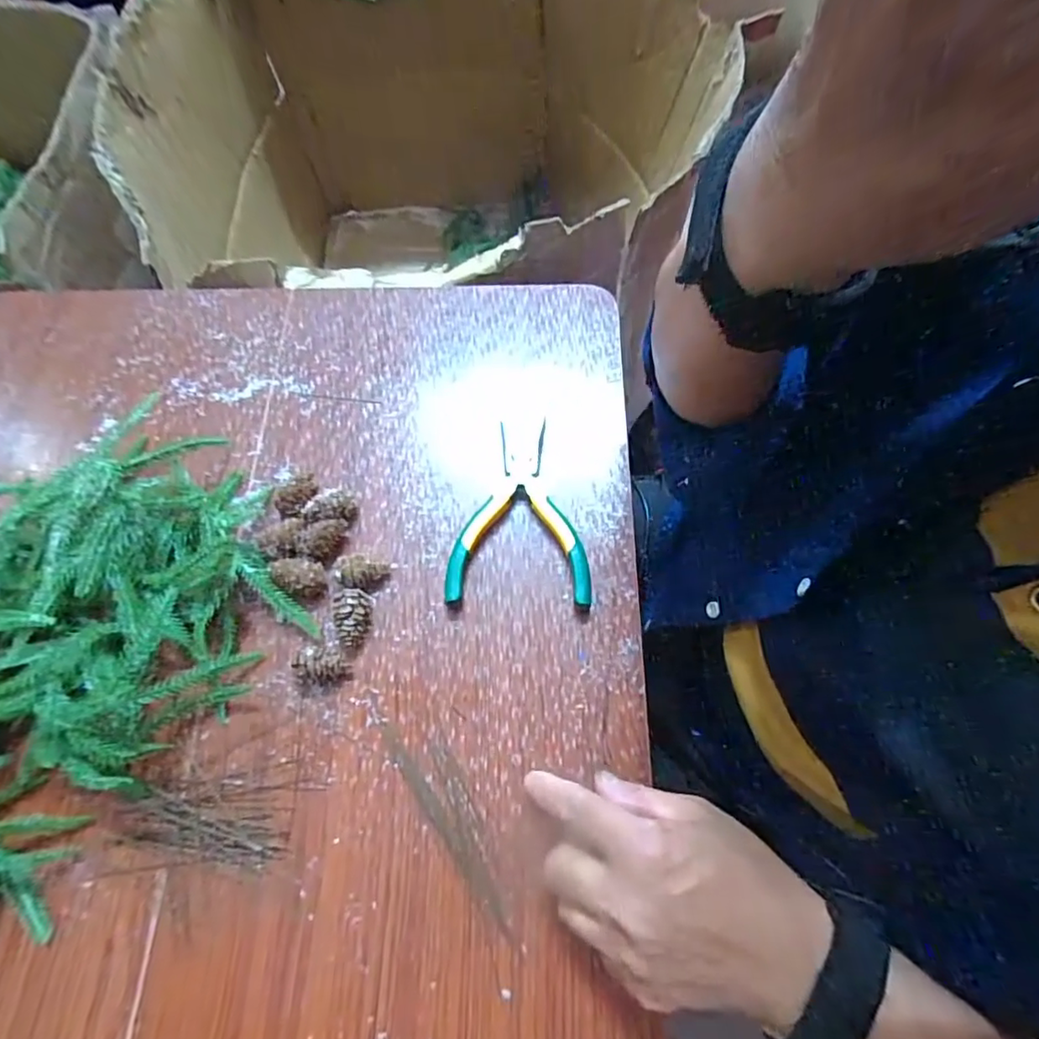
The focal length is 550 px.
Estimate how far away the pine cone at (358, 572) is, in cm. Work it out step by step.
Edge pixels: (333, 567), (390, 577)
Physical size across the line of sight ≈ 4.0 cm
Size in pixels = √((390 - 333)² + (577 - 567)²) = 58 px
Depth = focal length · physical size / size in pixels = 550 · 4.0 / 58 = 37.9 cm
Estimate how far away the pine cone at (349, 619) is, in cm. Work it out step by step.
Edge pixels: (352, 588), (352, 650)
Physical size across the line of sight ≈ 4.1 cm
Size in pixels = 650 - 588 = 62 px
Depth = focal length · physical size / size in pixels = 550 · 4.1 / 62 = 36.4 cm
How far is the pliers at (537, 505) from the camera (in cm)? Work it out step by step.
Edge pixels: (546, 420), (449, 609)
Physical size across the line of sight ≈ 15.4 cm
Size in pixels = √((546 - 449)² + (609 - 420)²) = 212 px
Depth = focal length · physical size / size in pixels = 550 · 15.4 / 212 = 40.0 cm
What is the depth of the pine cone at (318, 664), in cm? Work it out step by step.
Edge pixels: (291, 666), (351, 666)
Physical size across the line of sight ≈ 3.9 cm
Size in pixels = 351 - 291 = 60 px
Depth = focal length · physical size / size in pixels = 550 · 3.9 / 60 = 35.8 cm
